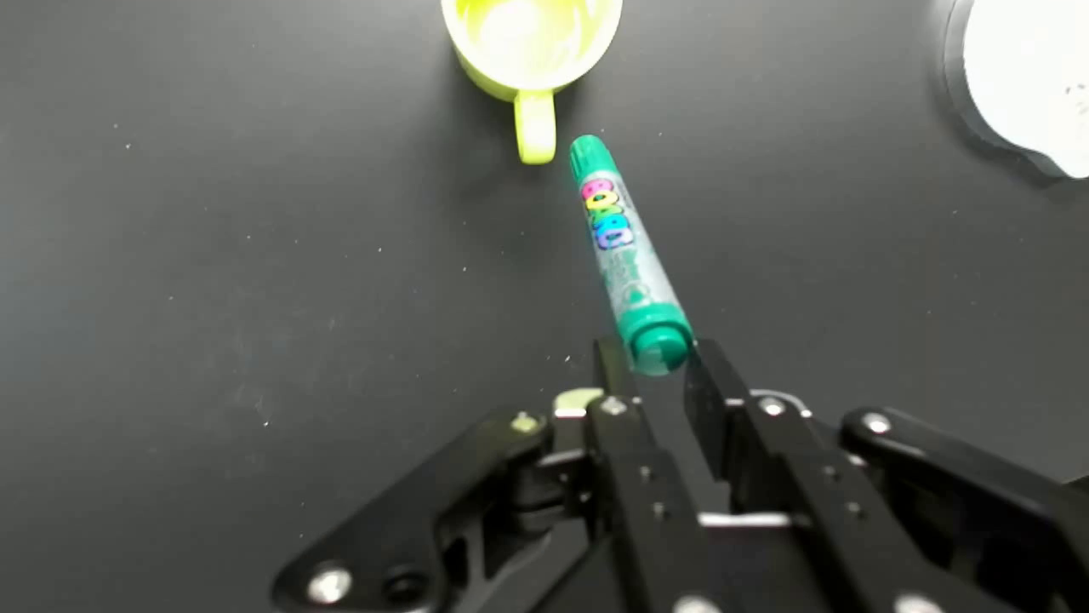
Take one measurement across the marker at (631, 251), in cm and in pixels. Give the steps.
Actual size ~ 1.8 cm
Edges: (598, 265), (652, 244)
Apparent size = sqrt((652 - 598)**2 + (265 - 244)**2) = 58 px
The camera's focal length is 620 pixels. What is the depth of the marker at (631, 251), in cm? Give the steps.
Depth = focal length * actual size / apparent size = 620 * 1.8 / 58 = 19.2 cm
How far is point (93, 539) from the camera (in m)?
0.435
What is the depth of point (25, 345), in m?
0.400
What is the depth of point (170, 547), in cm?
44.2
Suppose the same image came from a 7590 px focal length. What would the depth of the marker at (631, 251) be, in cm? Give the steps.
Depth = focal length * actual size / apparent size = 7590 * 1.8 / 58 = 235.6 cm
